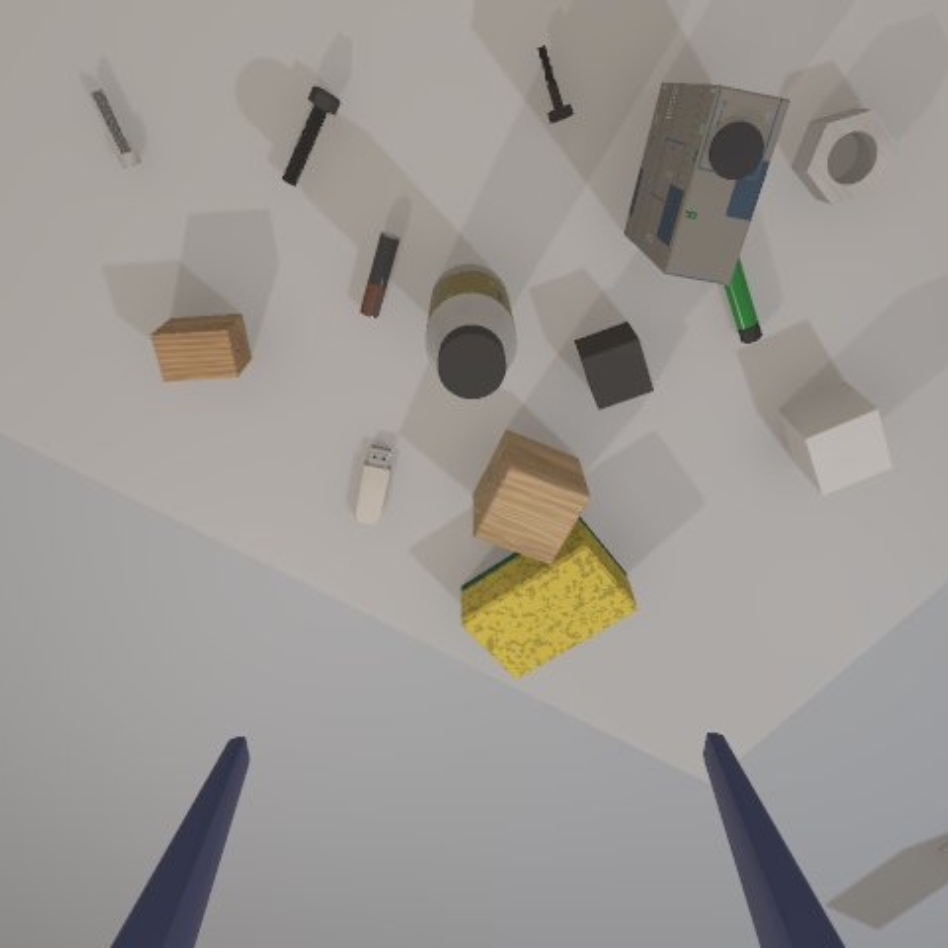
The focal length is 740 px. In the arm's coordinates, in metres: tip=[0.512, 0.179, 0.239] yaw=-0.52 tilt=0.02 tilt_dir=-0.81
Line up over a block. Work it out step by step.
Block: pixel (528, 498)
Spot straight below the gripper: (469, 379)
Gap right in the image ≈ 0.032 m
Gap up in the image ≈ -0.091 m
Image right, in the arm's axes = (cos(yaw), sin(yaw)) = (cos(-0.52), sin(-0.52)) = (0.868, -0.497)
Image up, in the arm's axes = (-sin(yaw), cos(yaw)) = (0.497, 0.868)
Move = gap right * image right + gap up * image up = 0.032 * (0.868, -0.497) + (-0.091) * (0.497, 0.868) = (-0.017, -0.095) m
New position = tip + move = (0.512, 0.179) + (-0.017, -0.095) = (0.495, 0.084) m
Length of the move = sqrt((-0.017)^2 + (-0.095)^2) = 0.097 m
Lined up before the move (within 0.02 m)? 0.097 >= 0.02, so no
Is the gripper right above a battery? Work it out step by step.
Battery: pixel (380, 275)
Spot straight below the gripper: (469, 379)
Gap right in the image ≈ -0.046 m
Gap up in the image ≈ 0.024 m
Image right, in the arm's axes = (cos(yaw), sin(yaw)) = (cos(-0.52), sin(-0.52)) = (0.868, -0.497)
Image up, in the arm's axes = (-sin(yaw), cos(yaw)) = (0.497, 0.868)
Move = gap right * image right + gap up * image up = -0.046 * (0.868, -0.497) + 0.024 * (0.497, 0.868) = (-0.028, 0.044) m
New position = tip + move = (0.512, 0.179) + (-0.028, 0.044) = (0.484, 0.223) m
Length of the move = sqrt((-0.028)^2 + 0.044^2) = 0.052 m
Lined up (within 0.02 m)? 0.052 >= 0.02, so no
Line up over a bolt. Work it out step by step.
Bolt: pixel (553, 91)
Spot straight below the gripper: (469, 379)
Gap right in the image ≈ 0.043 m
Gap up in the image ≈ 0.111 m
Image right, in the arm's axes = (cos(yaw), sin(yaw)) = (cos(-0.52), sin(-0.52)) = (0.868, -0.497)
Image up, in the arm's axes = (-sin(yaw), cos(yaw)) = (0.497, 0.868)
Move = gap right * image right + gap up * image up = 0.043 * (0.868, -0.497) + 0.111 * (0.497, 0.868) = (0.092, 0.075) m
New position = tip + move = (0.512, 0.179) + (0.092, 0.075) = (0.604, 0.254) m
Length of the move = sqrt(0.092^2 + 0.075^2) = 0.119 m
Lined up before the move (within 0.02 m)? 0.119 >= 0.02, so no
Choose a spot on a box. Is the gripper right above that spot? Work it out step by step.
Box: pixel (686, 186)
Spot straight below the gripper: (469, 379)
Gap right in the image ≈ 0.089 m
Gap up in the image ≈ 0.078 m
Image right, in the arm's axes = (cos(yaw), sin(yaw)) = (cos(-0.52), sin(-0.52)) = (0.868, -0.497)
Image up, in the arm's axes = (-sin(yaw), cos(yaw)) = (0.497, 0.868)
Move = gap right * image right + gap up * image up = 0.089 * (0.868, -0.497) + 0.078 * (0.497, 0.868) = (0.116, 0.023) m
New position = tip + move = (0.512, 0.179) + (0.116, 0.023) = (0.628, 0.202) m
Length of the move = sqrt(0.116^2 + 0.023^2) = 0.118 m
Lined up (within 0.02 m)? 0.118 >= 0.02, so no
